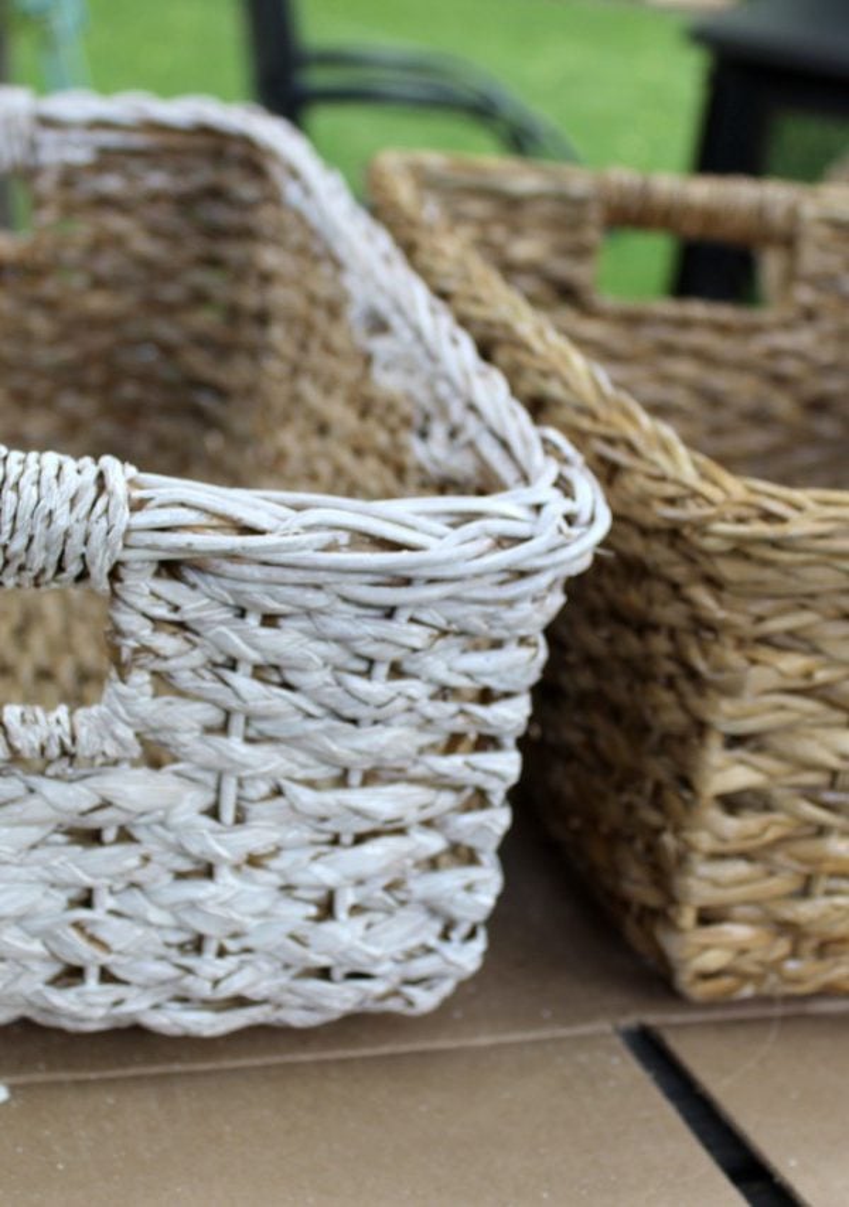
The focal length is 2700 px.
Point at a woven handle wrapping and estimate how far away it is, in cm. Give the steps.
Pixel: (701, 207)
Endpoints: (597, 194), (797, 217)
Span in pixels = √((797 - 597)² + (217 - 194)²) = 201 px
Real span ≈ 10.5 cm
Depth = focal length × real span / span in pixels = 2700 × 10.5 / 201 = 141.0 cm
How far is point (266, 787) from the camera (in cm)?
100.5
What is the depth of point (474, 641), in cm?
100.3
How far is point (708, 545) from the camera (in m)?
1.027
